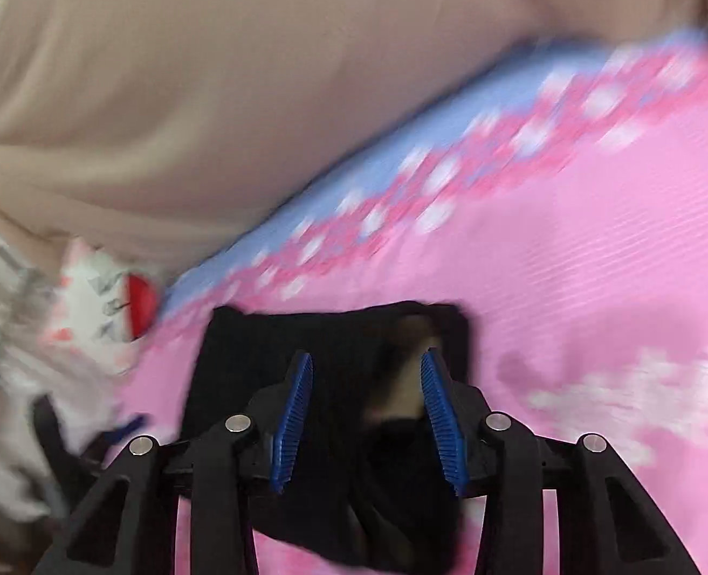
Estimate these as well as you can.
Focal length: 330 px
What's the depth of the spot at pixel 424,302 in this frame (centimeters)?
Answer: 24.6 centimeters.
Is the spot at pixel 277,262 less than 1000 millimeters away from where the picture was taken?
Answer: Yes.
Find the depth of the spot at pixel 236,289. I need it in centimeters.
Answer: 51.9 centimeters.
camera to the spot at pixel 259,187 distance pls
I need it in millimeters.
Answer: 409 millimeters.
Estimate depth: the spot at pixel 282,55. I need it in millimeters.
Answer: 218 millimeters.
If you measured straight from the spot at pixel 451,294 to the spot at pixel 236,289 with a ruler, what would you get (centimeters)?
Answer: 38.7 centimeters.
